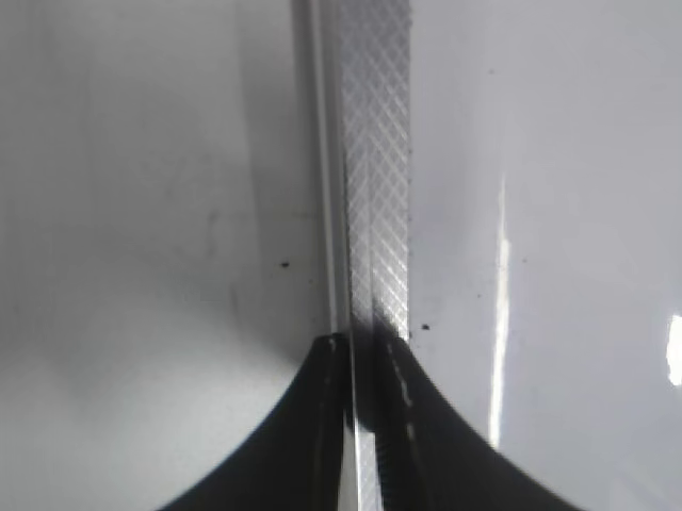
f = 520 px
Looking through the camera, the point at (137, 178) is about 10.5 centimetres away.
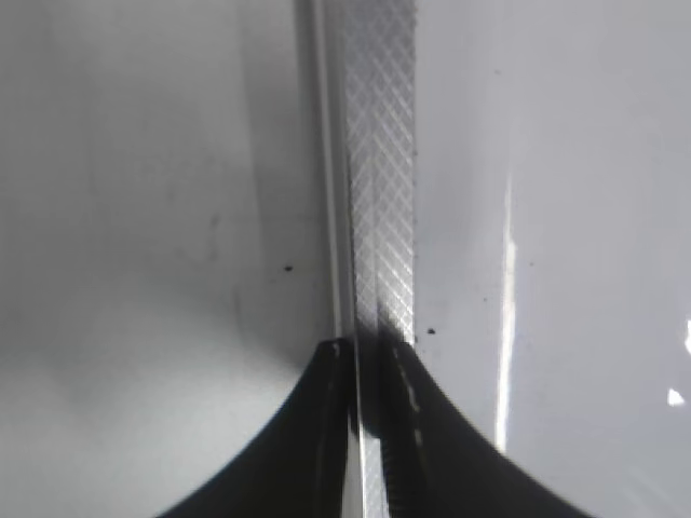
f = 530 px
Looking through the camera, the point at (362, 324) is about 11.8 centimetres away.
